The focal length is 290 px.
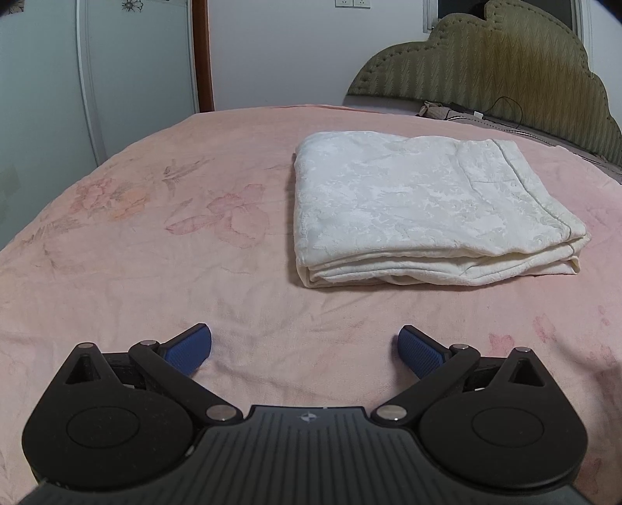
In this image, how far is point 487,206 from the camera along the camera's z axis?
0.189m

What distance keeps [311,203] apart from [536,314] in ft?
0.562

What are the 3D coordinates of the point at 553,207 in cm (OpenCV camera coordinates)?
(21.0, -4.7, 17.8)

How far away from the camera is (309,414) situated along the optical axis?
0.062 meters

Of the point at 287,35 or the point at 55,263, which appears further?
the point at 287,35

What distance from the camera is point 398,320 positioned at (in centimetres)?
15.1

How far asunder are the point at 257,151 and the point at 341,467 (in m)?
0.386

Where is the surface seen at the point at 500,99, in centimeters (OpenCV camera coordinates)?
(100.4, -84.6, 108.2)

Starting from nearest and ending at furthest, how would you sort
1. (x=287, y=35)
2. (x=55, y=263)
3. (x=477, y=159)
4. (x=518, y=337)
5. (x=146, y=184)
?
(x=518, y=337)
(x=55, y=263)
(x=477, y=159)
(x=146, y=184)
(x=287, y=35)

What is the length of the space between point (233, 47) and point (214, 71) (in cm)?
16.0

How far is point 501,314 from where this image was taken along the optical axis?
0.488ft

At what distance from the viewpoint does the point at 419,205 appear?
192 mm

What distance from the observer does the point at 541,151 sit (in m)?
0.520

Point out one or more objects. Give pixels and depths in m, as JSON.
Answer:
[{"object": "pink bedspread", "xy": [156, 272], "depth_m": 0.181}, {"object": "olive padded headboard", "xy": [486, 78], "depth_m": 1.033}, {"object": "white pants", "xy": [428, 210], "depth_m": 0.187}]

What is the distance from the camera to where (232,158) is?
0.356m

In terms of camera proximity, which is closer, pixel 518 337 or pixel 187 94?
pixel 518 337

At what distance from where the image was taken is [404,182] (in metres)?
0.220

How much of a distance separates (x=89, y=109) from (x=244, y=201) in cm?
81.7
